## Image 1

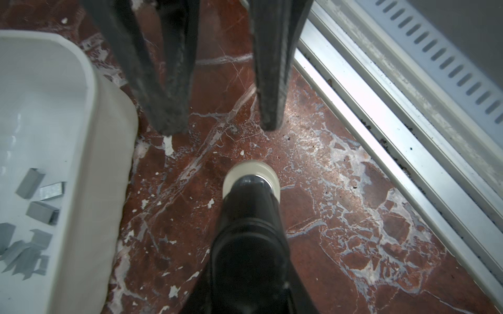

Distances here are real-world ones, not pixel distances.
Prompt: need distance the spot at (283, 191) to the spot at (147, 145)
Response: 14.6 cm

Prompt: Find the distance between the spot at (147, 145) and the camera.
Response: 18.5 cm

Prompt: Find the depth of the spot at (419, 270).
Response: 15.2 cm

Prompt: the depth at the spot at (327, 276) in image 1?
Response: 15.6 cm

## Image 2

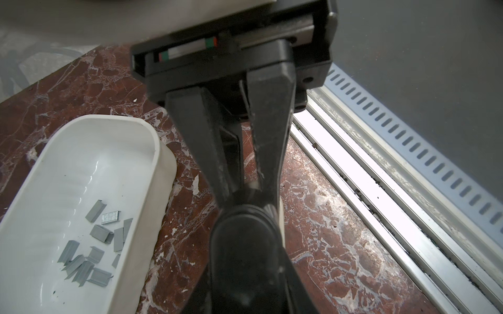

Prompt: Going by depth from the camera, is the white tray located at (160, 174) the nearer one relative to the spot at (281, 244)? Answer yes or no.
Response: No

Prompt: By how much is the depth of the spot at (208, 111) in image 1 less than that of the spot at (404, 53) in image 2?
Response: 9.3 cm

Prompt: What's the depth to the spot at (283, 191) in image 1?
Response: 16.9 cm

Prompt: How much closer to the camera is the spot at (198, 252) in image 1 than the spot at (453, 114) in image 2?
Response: 7.0 cm

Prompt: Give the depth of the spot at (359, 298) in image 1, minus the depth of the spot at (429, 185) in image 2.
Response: -6.0 cm

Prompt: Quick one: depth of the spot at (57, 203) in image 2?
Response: 23.8 cm

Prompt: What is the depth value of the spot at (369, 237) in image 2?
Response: 20.4 cm

